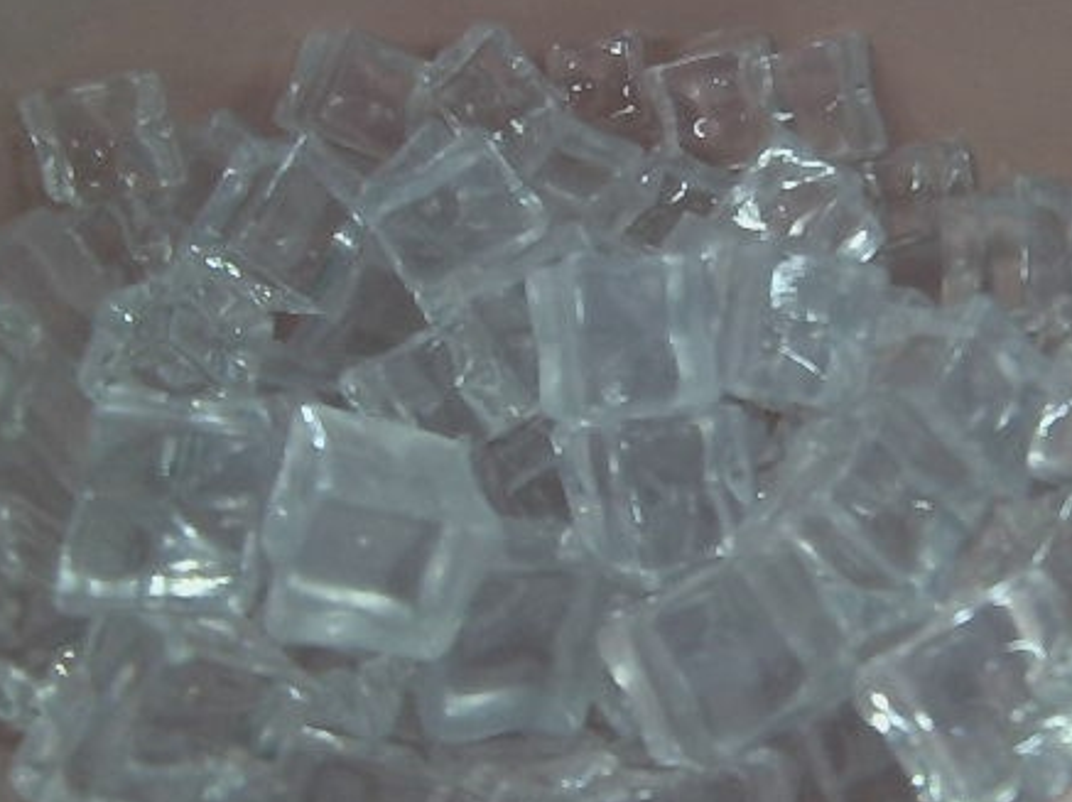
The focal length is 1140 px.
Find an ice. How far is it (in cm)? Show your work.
Pixel: (381, 528)
Endpoints: (265, 516), (488, 564)
Size in the image = √((488 - 265)² + (564 - 516)²) = 228 px
Real size ≈ 2.6 cm
Depth = focal length × real size / size in the image = 1140 × 2.6 / 228 = 13.0 cm
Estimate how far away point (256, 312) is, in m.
0.171
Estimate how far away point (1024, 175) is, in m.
0.190
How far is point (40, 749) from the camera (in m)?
0.115
